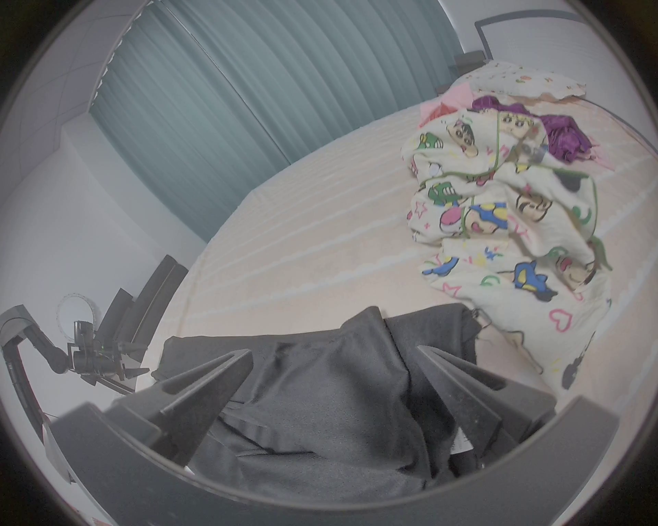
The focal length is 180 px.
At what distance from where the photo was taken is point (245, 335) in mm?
246

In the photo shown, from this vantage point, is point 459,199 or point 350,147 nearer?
point 459,199

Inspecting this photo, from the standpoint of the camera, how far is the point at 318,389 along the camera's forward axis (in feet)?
0.459

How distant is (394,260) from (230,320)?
0.293 metres

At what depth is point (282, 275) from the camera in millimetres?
295

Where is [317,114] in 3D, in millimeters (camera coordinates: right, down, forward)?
(-85, -1133, 1104)

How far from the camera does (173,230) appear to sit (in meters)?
1.763

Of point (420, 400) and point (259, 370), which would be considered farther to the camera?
point (259, 370)

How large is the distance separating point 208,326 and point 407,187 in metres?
0.476

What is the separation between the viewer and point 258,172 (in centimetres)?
146.7

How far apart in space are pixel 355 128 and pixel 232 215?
44.33 inches

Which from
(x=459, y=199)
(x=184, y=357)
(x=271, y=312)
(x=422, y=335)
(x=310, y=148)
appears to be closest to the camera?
(x=422, y=335)

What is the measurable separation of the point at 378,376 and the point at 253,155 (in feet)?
5.764

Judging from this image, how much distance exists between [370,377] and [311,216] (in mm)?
331

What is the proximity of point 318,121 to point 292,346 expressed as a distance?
5.012ft

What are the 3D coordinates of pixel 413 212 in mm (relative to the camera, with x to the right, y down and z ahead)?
(100, -60, 193)

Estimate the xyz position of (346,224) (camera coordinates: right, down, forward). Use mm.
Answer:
(29, -66, 296)

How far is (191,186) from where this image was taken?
1.541 meters

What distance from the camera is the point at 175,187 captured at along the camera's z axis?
4.994ft

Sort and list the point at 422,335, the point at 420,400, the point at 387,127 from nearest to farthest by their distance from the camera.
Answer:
the point at 420,400 → the point at 422,335 → the point at 387,127

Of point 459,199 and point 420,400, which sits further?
point 459,199

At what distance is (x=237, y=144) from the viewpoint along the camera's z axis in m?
1.263

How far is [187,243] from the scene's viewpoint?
191.5 cm
